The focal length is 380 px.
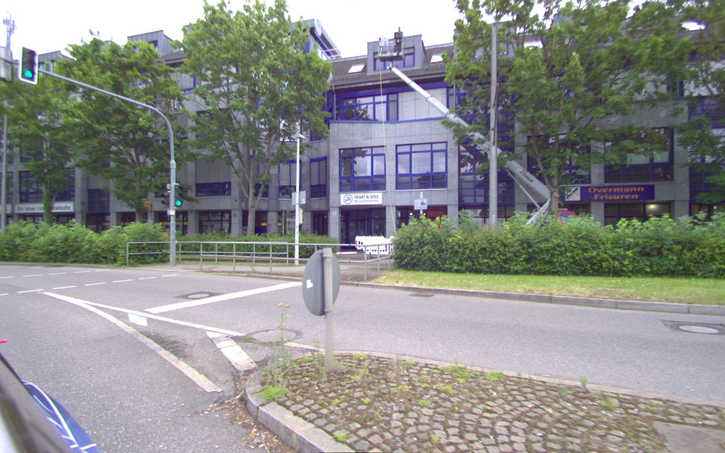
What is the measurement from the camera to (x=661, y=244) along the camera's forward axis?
10.2 m

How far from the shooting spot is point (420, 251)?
12135 millimetres

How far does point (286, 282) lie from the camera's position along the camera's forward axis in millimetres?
10080

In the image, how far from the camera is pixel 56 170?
26.1m

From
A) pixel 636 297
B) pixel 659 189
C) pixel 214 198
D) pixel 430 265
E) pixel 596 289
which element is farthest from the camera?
pixel 214 198

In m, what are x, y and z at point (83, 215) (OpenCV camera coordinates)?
(-22.61, -0.77, 31.17)

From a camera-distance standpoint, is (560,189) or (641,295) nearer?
(641,295)

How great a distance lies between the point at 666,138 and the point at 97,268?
24.7 metres

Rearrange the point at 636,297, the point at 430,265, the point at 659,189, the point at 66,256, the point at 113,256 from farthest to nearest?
the point at 659,189, the point at 66,256, the point at 113,256, the point at 430,265, the point at 636,297

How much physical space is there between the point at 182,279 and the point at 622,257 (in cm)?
1245

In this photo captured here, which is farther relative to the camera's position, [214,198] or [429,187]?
[214,198]

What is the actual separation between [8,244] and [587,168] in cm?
2699

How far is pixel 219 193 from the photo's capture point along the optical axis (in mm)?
27160

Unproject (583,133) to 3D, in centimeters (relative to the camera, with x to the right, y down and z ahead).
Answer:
(983, -386, 1631)

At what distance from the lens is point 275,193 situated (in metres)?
28.9

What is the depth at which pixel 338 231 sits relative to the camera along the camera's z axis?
959 inches

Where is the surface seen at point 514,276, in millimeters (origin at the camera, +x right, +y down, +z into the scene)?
(4200, 1330, 10070)

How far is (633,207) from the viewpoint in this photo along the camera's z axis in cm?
2187

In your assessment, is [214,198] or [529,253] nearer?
[529,253]

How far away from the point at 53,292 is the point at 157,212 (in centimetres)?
2227

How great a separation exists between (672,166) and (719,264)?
1210 centimetres

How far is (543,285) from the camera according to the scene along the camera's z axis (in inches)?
304

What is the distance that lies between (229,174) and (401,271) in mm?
19256
